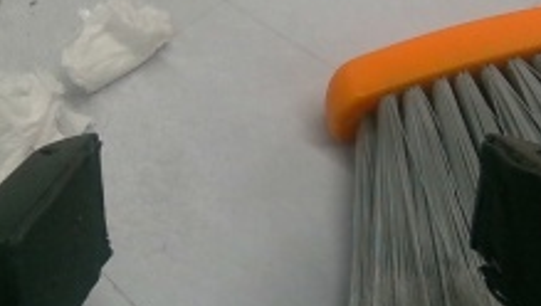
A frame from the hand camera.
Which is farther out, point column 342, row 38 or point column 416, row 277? Point column 342, row 38.
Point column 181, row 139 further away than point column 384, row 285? Yep.
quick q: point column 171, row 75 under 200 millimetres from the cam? Yep.
